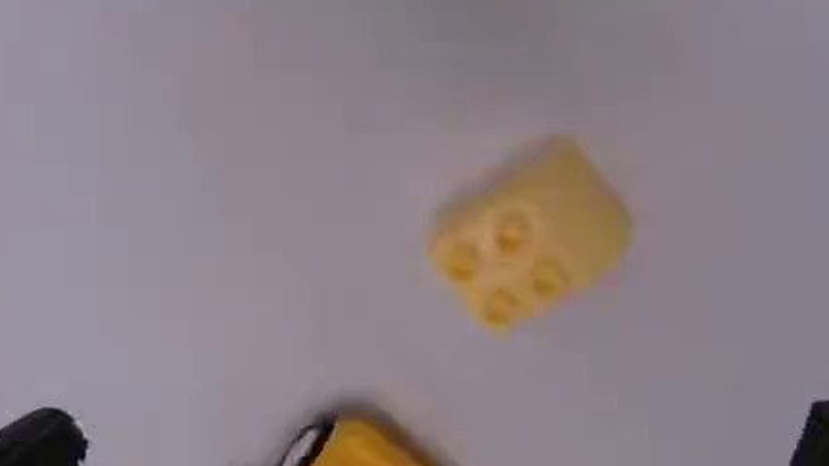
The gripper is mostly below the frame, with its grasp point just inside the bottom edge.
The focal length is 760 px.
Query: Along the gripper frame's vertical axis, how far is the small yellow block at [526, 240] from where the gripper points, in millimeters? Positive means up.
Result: -29
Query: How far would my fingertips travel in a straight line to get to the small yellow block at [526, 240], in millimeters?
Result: 106
